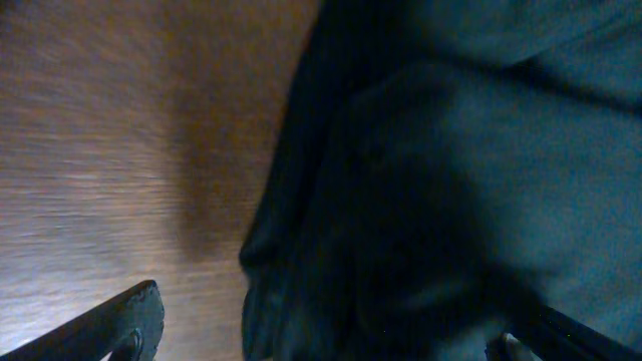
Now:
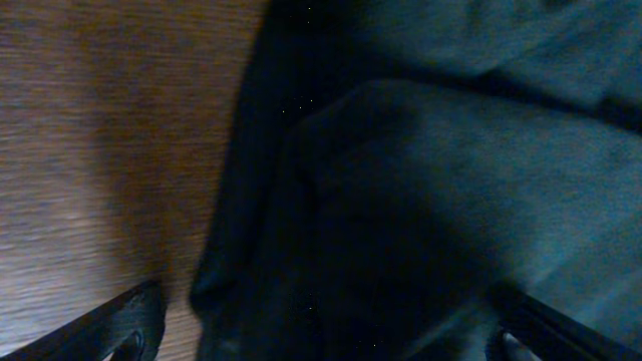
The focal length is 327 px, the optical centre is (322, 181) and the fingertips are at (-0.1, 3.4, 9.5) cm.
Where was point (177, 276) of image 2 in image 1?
[230, 236]
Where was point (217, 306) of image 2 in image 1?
[263, 264]
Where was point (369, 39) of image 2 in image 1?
[418, 26]
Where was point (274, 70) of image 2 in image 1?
[325, 58]
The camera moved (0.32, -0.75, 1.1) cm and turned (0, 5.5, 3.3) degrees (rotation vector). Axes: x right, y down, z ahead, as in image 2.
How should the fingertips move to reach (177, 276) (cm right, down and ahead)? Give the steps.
Match in image 1: (230, 236)
Lens distortion: small
Corrected for the turn = (230, 236) rotated by (0, -5.5, -3.3) degrees = (199, 244)
Parallax in y = 244 − 276 = -32 px
Pixels from centre = 244 − 181 = 63 px
Depth = (focal length × move down − pixels from centre × move ahead) ÷ parallax = (327 × (-0.75) − 63 × 1.1) ÷ (-32) = (-245.25 − 69.3) ÷ (-32) = -314.55 ÷ (-32) = 9.8 cm
Right of the camera = (x − centre x) × depth ÷ focal length = (177 − 322) × 9.8 ÷ 327 = -4.3 cm
Down from the camera = (y − centre y) × depth ÷ focal length = (276 − 181) × 9.8 ÷ 327 = 2.8 cm
From the fingertips = (right, down, depth) − fingertips = (-4.3, 2.8, 9.8) − (-0.1, 3.4, 9.5) = (-4.2, -0.6, 0.3) cm
Would the fingertips close on that exact spot? maybe
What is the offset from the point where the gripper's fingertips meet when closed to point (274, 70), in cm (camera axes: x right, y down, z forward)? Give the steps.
Match in image 1: (325, 58)
Lens distortion: small, but there's too little parallax to triangulate reliably
Depth by eye ≈ 10.0 cm
Right of the camera = (x − centre x) × depth ÷ focal length = (274 − 322) × 10.0 ÷ 327 = -1.5 cm
Down from the camera = (y − centre y) × depth ÷ focal length = (70 − 181) × 10.0 ÷ 327 = -3.4 cm
From the fingertips = (right, down, depth) − fingertips = (-1.5, -3.4, 10.0) − (-0.1, 3.4, 9.5) = (-1.4, -6.8, 0.5) cm
Would the fingertips close on that exact spot? no
